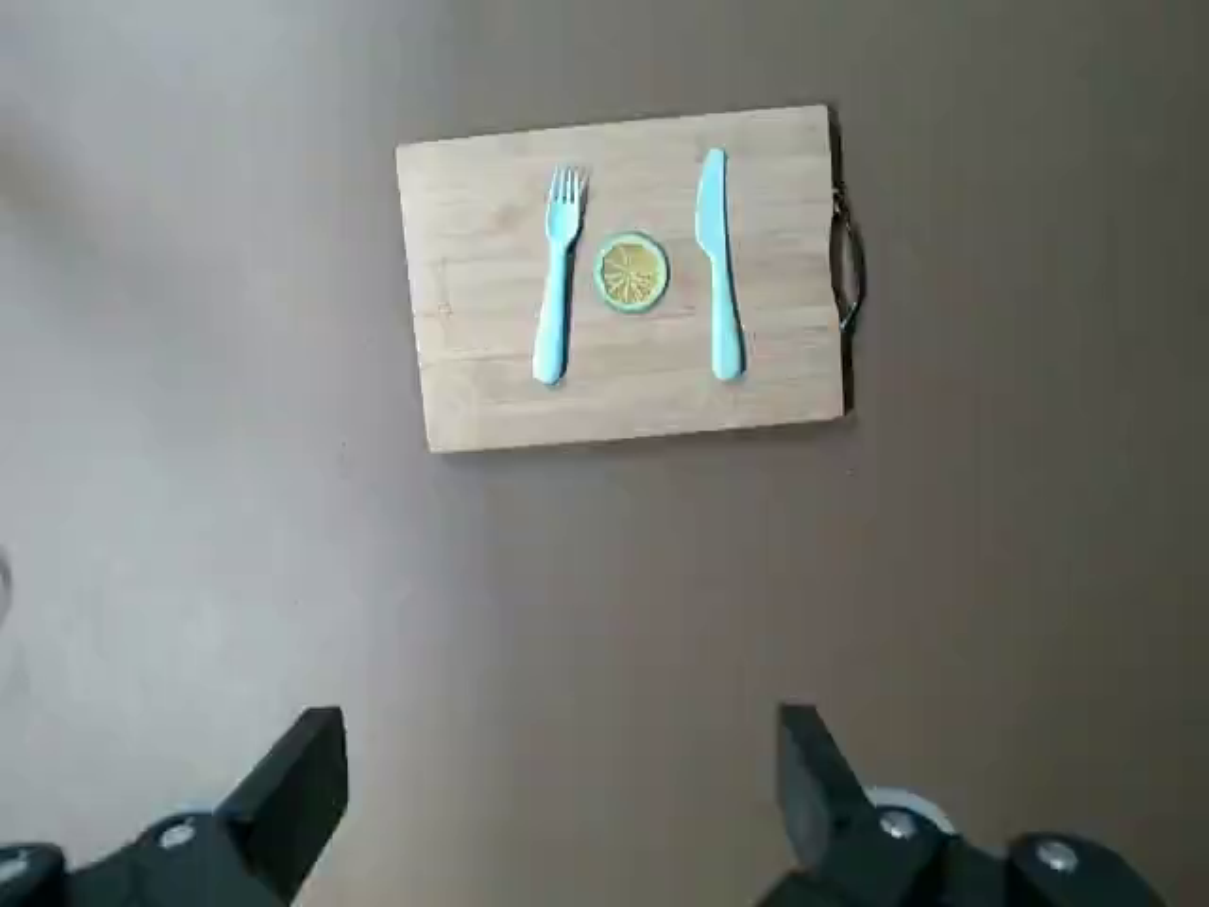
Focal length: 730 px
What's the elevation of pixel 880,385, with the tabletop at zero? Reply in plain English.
Measured up from the tabletop, pixel 880,385 is at 0 millimeters.
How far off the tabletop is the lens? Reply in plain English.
The camera is 596 millimeters above the tabletop.
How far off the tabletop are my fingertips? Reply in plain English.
The fingertips are 447 millimeters off the tabletop.
